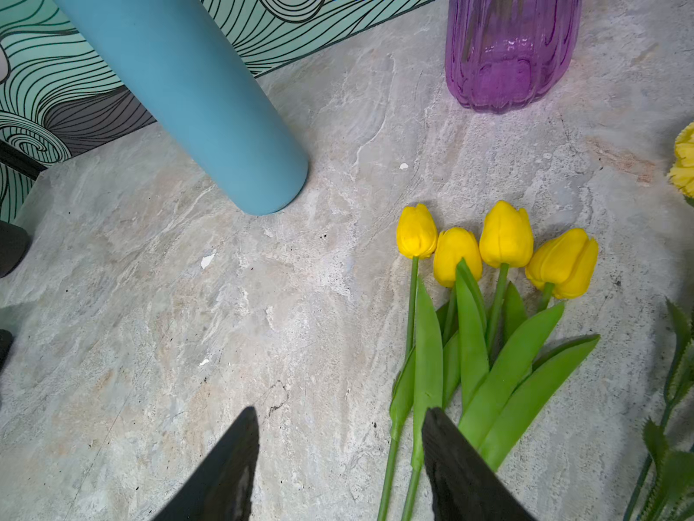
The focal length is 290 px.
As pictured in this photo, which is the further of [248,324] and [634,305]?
[248,324]

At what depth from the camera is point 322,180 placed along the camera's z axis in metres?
0.345

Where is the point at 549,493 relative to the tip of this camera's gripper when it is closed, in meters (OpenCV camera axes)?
(0.123, 0.079, 0.083)

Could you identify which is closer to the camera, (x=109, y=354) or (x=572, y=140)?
(x=572, y=140)

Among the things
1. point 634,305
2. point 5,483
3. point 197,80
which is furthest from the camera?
point 5,483

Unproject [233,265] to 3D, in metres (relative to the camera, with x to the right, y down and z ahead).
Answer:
(-0.132, 0.006, 0.335)

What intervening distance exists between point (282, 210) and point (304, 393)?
193mm

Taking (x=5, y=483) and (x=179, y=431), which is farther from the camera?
(x=5, y=483)

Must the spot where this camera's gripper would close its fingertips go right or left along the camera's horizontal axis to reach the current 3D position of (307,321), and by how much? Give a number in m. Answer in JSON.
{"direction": "left", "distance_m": 0.034}

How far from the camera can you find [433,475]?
87 mm

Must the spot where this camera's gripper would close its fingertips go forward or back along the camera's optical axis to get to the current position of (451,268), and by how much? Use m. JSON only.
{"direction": "forward", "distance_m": 0.133}

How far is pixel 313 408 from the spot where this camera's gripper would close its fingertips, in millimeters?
161

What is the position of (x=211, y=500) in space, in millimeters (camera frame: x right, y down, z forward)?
(-29, 48, 62)

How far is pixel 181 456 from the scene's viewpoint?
0.262 meters

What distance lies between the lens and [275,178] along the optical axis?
31.3 centimetres

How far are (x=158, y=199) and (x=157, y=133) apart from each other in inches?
6.65

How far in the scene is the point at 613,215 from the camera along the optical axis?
0.751ft

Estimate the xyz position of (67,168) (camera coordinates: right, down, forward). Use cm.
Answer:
(-60.7, -18.5, 60.6)

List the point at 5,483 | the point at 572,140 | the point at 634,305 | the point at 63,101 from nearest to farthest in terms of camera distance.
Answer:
1. the point at 634,305
2. the point at 572,140
3. the point at 5,483
4. the point at 63,101

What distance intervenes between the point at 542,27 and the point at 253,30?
16.55 inches

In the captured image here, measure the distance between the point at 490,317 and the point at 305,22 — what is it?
49.1 cm

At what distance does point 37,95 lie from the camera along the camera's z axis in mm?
541

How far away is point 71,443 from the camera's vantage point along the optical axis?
0.308 m

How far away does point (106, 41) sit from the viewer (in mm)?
188

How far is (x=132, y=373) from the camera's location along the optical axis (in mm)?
319

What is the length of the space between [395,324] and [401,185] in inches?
5.36

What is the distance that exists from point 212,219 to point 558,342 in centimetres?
38.3
